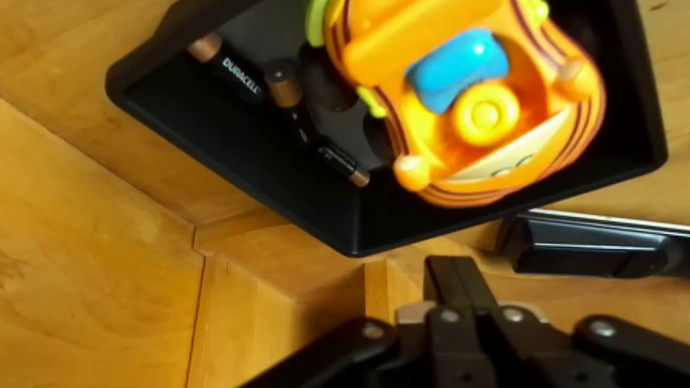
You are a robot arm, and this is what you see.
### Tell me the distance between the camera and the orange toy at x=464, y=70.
around 0.157 m

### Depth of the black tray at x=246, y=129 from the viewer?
around 0.259 m

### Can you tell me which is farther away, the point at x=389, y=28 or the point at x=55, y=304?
the point at x=55, y=304

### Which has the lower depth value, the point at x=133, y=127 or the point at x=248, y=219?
the point at x=133, y=127

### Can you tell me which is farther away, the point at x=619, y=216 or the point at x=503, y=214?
the point at x=619, y=216

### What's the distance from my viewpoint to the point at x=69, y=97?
around 0.277 m

